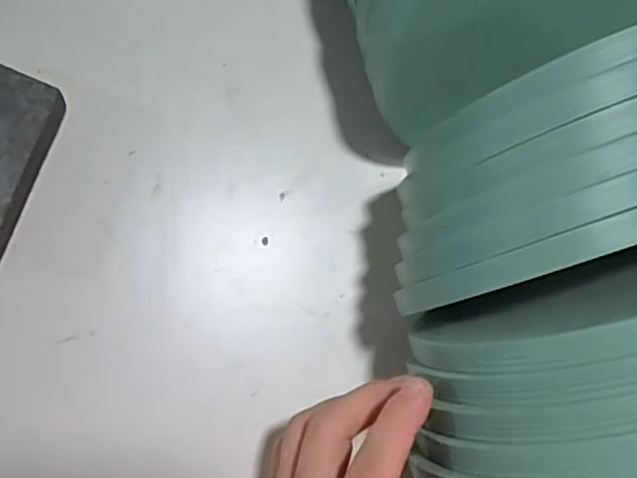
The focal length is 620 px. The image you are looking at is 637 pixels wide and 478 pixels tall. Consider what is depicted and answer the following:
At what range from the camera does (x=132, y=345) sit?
332 mm

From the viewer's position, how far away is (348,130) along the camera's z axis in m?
0.379

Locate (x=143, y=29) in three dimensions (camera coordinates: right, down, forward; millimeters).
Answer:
(-102, -119, 363)

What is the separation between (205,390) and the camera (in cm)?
33.8

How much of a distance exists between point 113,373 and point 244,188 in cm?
12.9

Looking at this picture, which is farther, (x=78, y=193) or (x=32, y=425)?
(x=78, y=193)

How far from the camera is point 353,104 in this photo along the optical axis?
15.00 inches

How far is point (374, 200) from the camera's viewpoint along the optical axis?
0.375 m

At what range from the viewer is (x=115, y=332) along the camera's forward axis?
332 mm

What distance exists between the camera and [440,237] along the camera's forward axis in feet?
0.906

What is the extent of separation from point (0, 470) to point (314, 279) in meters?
0.200

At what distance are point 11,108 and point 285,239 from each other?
0.161 m

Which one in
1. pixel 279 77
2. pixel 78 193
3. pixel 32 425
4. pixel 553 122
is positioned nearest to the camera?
pixel 553 122

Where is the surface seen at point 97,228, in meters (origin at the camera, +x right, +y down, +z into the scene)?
(-0.124, -0.006, 0.338)

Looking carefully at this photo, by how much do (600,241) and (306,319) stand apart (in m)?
0.157

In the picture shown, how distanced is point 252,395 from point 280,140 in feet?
0.486

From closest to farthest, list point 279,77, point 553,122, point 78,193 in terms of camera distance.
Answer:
point 553,122 → point 78,193 → point 279,77

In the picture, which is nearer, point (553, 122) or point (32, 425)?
point (553, 122)

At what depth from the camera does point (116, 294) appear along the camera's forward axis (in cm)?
33.5

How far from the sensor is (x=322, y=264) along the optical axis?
36.1 centimetres

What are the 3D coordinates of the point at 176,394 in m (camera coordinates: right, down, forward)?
(-0.079, 0.087, 0.333)

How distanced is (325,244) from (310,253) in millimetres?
10

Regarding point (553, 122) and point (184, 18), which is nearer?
point (553, 122)
